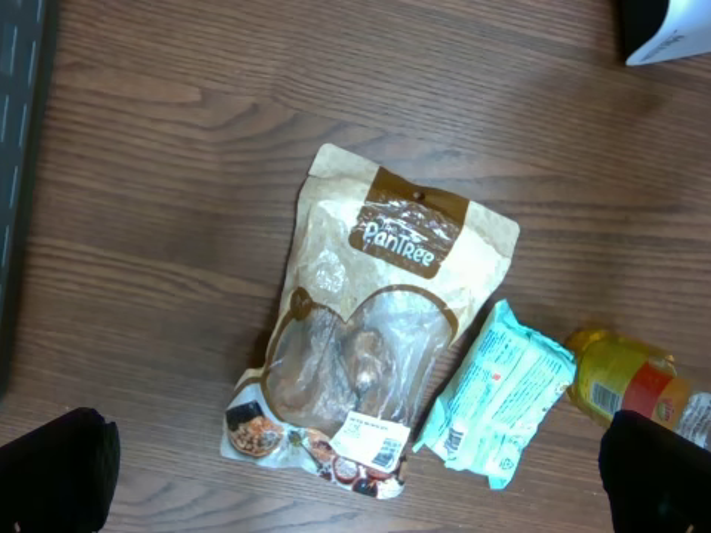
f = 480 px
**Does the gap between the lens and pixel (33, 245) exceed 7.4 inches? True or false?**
true

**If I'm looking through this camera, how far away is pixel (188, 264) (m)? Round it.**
0.34 meters

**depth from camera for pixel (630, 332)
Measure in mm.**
378 millimeters

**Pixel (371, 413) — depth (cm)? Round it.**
32 centimeters

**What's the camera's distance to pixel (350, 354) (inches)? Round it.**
13 inches

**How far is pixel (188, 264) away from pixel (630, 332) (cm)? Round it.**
34 centimeters

